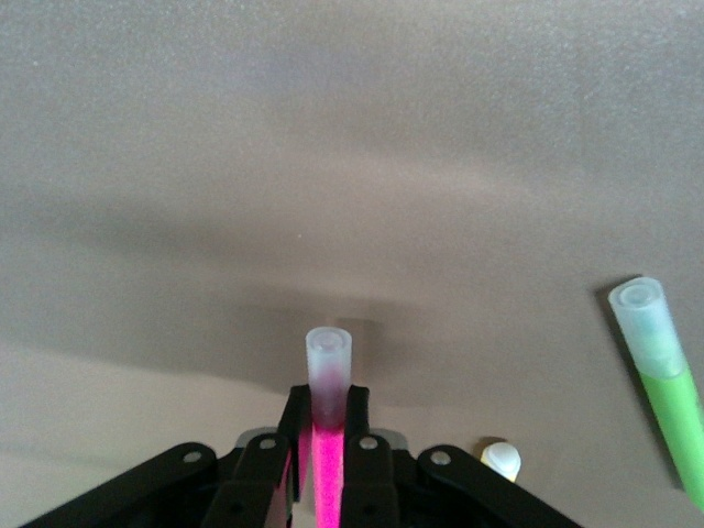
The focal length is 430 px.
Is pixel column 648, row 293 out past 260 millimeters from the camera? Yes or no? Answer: no
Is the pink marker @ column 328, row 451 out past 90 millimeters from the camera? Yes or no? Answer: yes
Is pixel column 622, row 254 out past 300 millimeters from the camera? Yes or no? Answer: no
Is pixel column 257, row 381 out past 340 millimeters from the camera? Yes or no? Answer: no
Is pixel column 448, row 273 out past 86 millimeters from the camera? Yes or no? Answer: yes
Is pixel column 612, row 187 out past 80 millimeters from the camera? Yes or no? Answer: yes
